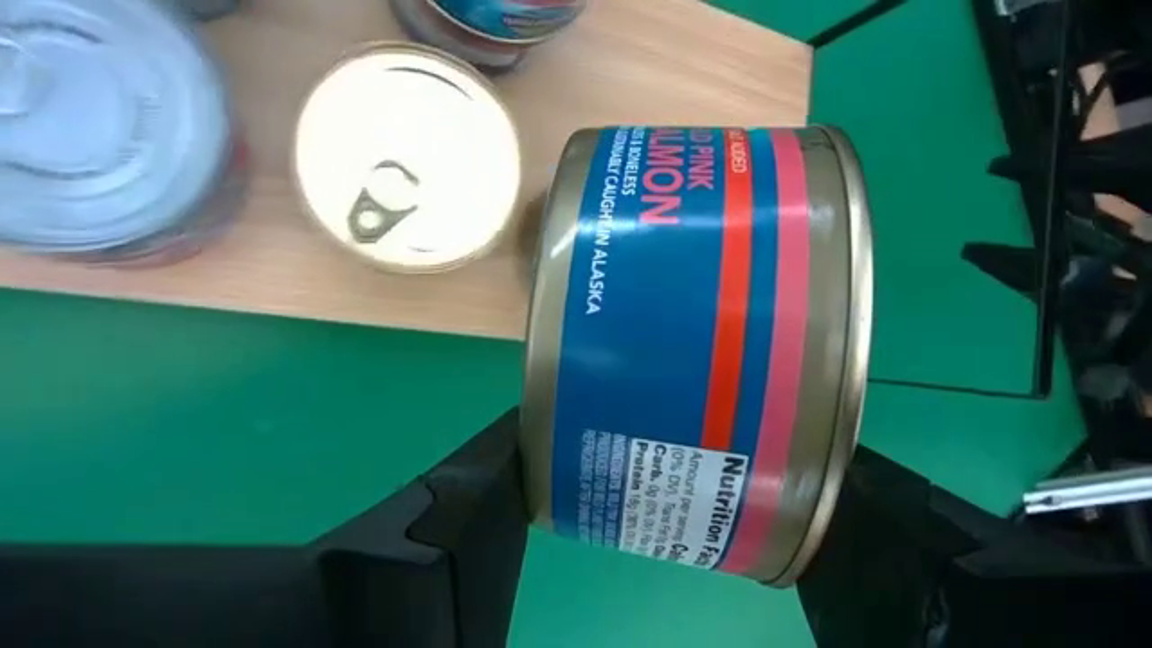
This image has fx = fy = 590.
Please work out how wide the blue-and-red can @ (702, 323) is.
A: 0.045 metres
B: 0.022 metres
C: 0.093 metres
A
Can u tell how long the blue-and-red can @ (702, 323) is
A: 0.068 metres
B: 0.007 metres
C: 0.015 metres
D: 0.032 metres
A
